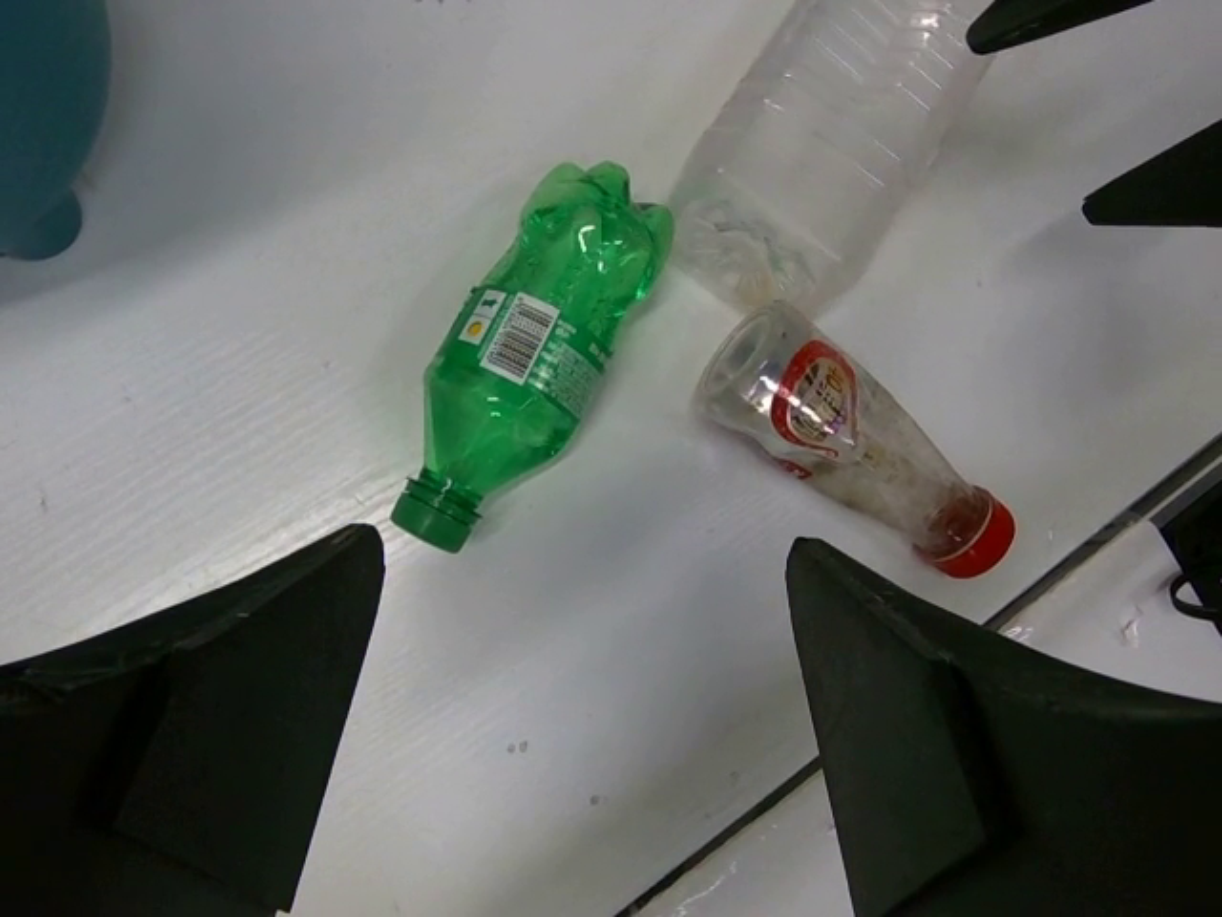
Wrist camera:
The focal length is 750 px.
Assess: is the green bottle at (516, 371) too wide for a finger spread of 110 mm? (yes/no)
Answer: No
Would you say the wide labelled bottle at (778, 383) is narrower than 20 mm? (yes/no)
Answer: No
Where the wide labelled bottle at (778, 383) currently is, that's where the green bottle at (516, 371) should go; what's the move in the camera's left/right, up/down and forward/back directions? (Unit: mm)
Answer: right by 97; down by 2; forward by 18
